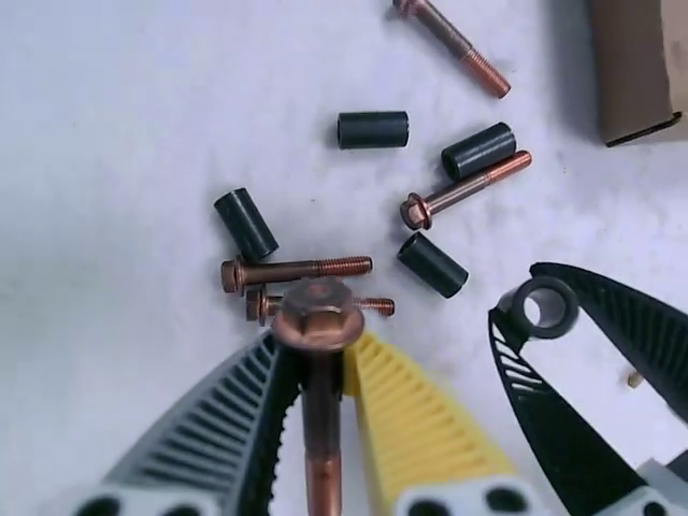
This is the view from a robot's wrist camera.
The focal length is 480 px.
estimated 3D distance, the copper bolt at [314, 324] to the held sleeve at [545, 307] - 73 mm
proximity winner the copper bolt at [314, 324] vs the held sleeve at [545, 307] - the copper bolt
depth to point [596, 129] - 262 mm
